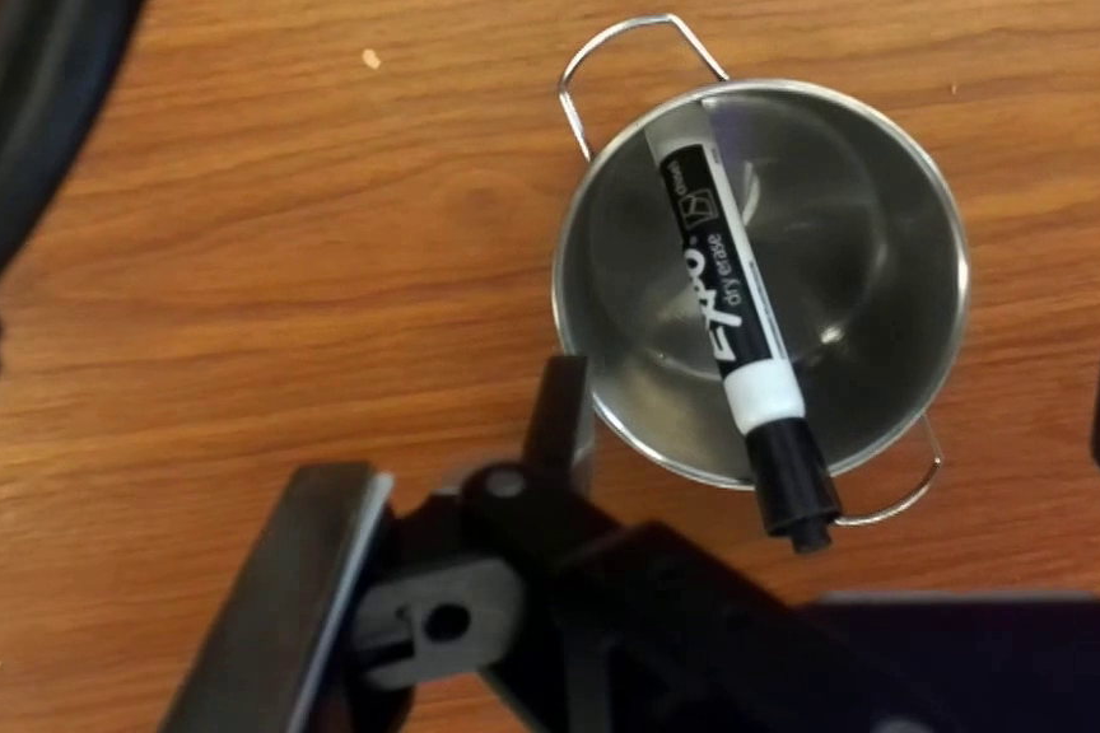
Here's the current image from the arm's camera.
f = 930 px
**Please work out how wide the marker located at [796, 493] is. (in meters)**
0.017 meters

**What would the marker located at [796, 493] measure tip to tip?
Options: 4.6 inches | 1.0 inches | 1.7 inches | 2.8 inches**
4.6 inches

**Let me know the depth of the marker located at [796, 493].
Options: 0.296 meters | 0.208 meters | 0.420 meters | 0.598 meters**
0.208 meters

